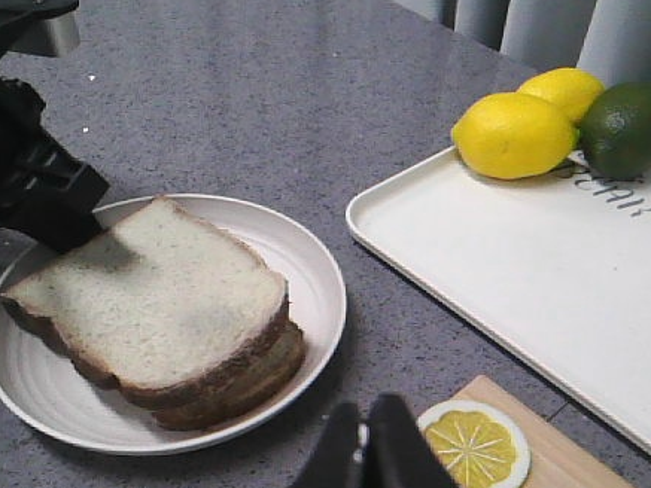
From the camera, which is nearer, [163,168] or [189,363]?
[189,363]

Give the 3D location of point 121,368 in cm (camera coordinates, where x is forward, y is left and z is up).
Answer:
(36.9, 10.1, -6.2)

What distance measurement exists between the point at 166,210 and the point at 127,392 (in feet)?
0.416

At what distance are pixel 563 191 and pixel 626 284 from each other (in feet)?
0.342

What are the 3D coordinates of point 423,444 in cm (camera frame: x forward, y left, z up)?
(9.5, -1.3, -2.6)

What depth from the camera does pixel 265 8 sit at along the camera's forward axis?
809mm

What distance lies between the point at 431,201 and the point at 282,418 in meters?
0.218

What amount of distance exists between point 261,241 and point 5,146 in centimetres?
16.4

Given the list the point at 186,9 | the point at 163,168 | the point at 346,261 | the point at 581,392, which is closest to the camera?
the point at 581,392

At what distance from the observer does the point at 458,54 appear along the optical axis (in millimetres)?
738

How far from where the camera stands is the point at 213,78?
684 mm

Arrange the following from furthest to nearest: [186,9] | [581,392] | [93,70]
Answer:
[186,9] > [93,70] > [581,392]

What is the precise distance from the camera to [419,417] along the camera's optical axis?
0.396 metres

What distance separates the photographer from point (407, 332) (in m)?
0.443

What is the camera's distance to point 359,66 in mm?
714

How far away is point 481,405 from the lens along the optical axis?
0.374m

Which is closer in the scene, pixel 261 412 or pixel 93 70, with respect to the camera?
pixel 261 412

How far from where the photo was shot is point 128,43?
0.730m

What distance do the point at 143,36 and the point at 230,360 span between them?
0.481 meters

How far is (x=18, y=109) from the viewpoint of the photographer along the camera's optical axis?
385 mm

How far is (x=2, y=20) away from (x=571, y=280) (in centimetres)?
36.7

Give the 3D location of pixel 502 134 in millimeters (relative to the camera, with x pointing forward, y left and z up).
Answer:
(527, -128, 79)

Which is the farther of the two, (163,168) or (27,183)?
(163,168)
